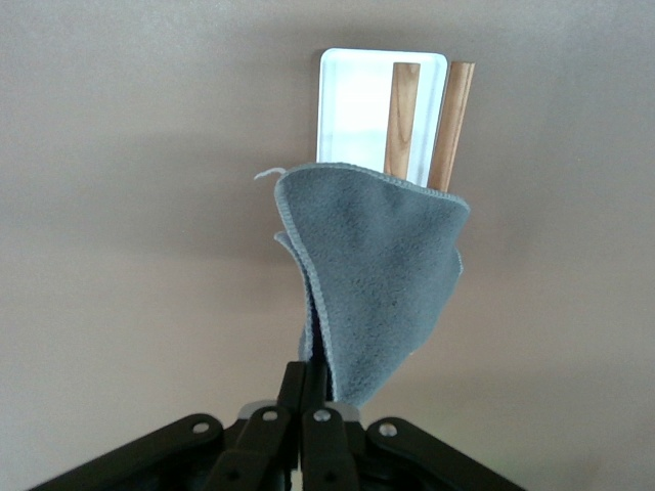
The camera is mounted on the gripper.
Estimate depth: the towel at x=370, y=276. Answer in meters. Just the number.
0.179

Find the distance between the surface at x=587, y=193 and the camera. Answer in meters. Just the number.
0.415

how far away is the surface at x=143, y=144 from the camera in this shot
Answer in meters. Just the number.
0.341

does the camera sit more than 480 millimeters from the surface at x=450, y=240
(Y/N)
N

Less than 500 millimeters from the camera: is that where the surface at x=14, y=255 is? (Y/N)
Y

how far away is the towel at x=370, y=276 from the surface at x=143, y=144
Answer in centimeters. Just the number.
26.3

